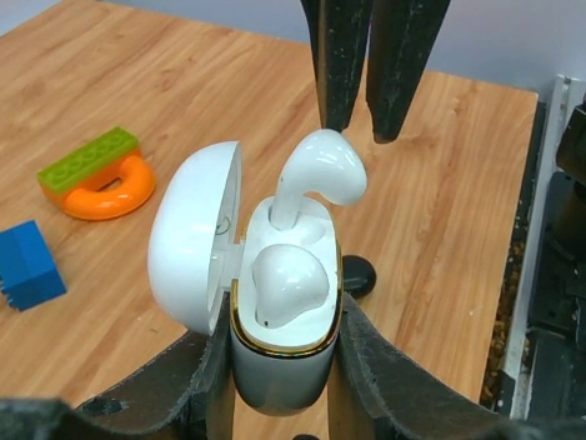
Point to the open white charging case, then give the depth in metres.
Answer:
[286, 364], 0.095 metres

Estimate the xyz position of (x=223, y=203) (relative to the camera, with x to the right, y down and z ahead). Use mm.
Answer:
(-14, -3, 110)

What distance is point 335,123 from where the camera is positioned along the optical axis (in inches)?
4.92

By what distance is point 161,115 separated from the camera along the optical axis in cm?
61.8

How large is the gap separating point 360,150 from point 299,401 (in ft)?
1.687

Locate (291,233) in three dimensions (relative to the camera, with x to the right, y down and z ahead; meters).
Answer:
(0.000, 0.003, 0.118)

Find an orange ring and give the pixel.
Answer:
(95, 173)

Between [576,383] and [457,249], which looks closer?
[576,383]

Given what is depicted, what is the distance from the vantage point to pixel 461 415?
0.067 metres

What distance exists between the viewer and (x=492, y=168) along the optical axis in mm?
560

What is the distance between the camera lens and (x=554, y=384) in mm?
384

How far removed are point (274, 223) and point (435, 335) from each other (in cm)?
32.6

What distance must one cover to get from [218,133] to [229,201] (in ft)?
1.616

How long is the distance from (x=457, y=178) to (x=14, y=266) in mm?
412

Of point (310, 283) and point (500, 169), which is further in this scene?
point (500, 169)

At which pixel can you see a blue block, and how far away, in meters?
(24, 264), 0.416 meters

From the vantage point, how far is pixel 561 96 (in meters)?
0.663

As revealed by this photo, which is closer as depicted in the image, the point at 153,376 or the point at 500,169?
the point at 153,376

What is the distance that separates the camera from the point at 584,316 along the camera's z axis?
0.417 m

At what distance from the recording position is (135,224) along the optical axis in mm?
492
